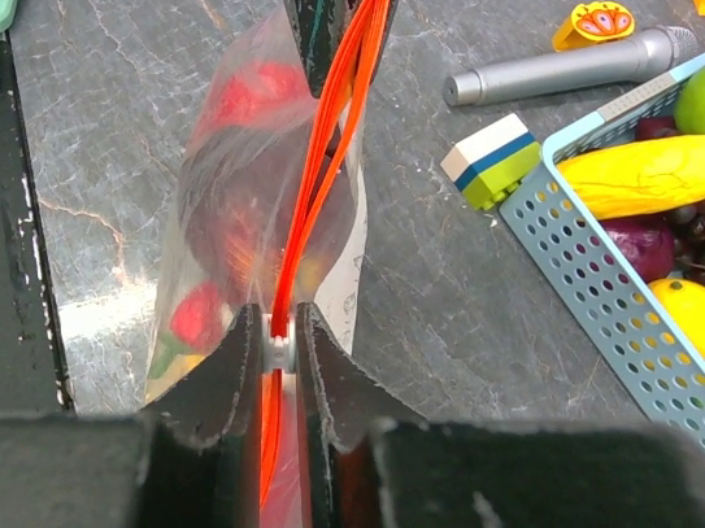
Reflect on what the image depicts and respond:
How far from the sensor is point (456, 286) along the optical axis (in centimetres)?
43.4

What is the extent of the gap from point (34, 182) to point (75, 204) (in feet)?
0.115

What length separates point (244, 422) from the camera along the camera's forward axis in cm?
7.3

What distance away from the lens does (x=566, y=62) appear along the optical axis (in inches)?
19.47

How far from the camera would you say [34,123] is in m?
0.389

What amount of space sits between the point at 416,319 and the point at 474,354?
0.160 ft

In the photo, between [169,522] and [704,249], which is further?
[704,249]

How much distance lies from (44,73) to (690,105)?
18.98 inches

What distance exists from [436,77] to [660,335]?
267 millimetres

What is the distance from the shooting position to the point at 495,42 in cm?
52.6

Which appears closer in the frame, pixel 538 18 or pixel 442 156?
pixel 442 156

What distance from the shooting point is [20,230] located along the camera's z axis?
1.184 ft

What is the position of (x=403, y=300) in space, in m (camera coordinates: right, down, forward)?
(0.035, 0.026, 0.419)

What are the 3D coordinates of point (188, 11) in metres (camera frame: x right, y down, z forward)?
(-0.138, -0.214, 0.454)

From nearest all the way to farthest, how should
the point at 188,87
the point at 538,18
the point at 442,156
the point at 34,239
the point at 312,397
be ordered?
the point at 312,397
the point at 34,239
the point at 188,87
the point at 442,156
the point at 538,18

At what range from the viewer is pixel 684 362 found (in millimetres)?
374

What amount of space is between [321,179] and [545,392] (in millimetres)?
337

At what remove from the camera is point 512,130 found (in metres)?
0.455

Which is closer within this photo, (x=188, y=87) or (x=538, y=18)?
(x=188, y=87)

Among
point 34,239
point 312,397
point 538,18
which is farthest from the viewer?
point 538,18

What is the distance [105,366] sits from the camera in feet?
1.149

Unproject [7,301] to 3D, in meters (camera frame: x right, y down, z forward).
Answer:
(-0.227, 0.025, 0.344)

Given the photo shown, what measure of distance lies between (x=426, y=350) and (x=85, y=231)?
0.840ft
